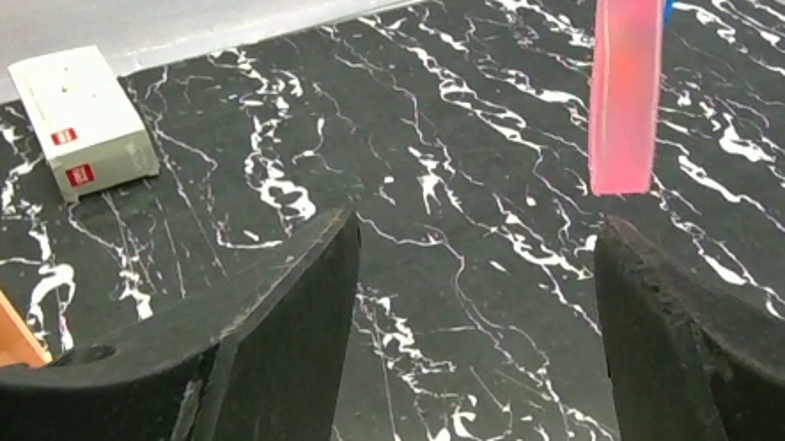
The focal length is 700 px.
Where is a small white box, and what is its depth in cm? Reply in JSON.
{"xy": [84, 121], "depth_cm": 40.5}
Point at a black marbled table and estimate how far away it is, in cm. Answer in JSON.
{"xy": [459, 124], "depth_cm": 49.4}
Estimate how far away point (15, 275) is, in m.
0.357
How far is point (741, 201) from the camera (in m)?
0.456
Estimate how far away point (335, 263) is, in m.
0.127
